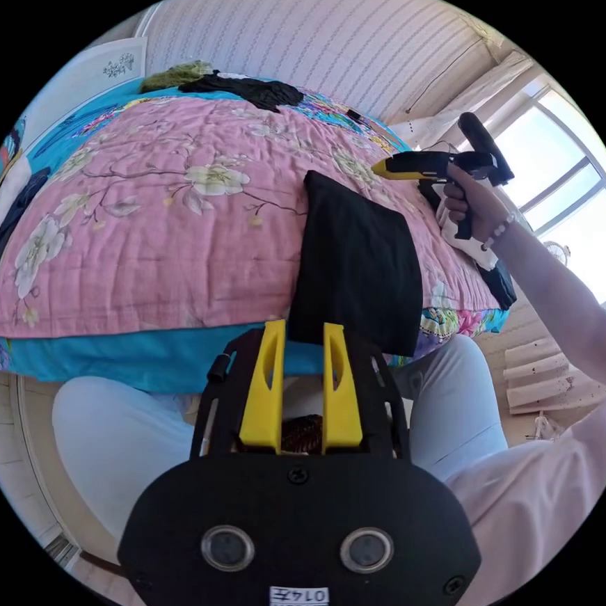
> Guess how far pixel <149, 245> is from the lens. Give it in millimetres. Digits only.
216
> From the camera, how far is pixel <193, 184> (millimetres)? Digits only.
278
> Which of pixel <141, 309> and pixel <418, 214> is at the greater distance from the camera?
pixel <418, 214>
